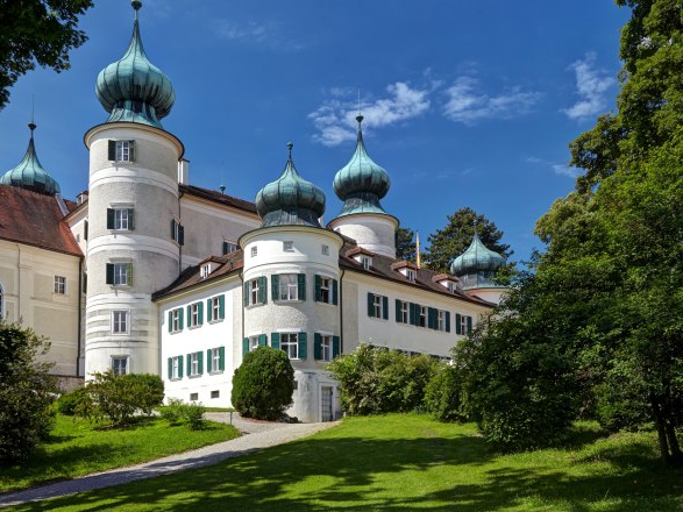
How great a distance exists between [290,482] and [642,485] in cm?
656

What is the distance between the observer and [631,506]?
36.4 feet

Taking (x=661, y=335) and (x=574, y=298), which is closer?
(x=661, y=335)

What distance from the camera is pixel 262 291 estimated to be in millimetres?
34397

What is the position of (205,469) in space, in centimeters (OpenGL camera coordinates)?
(-314, -492, -1836)

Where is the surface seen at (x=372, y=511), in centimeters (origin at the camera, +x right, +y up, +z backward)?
(48, -394, -1238)

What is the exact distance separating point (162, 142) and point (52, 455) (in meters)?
22.6

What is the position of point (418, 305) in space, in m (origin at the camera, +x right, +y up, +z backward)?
(4.03, -2.60, -42.30)

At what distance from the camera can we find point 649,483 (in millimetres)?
12917

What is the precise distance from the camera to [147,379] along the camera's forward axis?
36041mm

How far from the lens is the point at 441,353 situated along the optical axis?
4339 centimetres

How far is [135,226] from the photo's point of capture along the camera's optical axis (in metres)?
39.6

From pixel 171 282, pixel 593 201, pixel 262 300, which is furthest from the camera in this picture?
pixel 171 282

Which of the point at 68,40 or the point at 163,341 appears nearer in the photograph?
the point at 68,40

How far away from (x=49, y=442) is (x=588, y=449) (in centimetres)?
1545

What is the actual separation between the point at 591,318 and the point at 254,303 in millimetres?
23423

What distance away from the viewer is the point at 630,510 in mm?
10861

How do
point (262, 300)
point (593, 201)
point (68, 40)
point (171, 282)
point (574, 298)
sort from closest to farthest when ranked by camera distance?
point (574, 298), point (68, 40), point (593, 201), point (262, 300), point (171, 282)

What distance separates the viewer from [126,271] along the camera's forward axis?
39.5 m

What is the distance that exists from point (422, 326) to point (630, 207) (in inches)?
1118

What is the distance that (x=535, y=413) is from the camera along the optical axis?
13071mm

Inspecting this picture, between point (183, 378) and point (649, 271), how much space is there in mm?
28563

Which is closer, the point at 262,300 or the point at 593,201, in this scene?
the point at 593,201
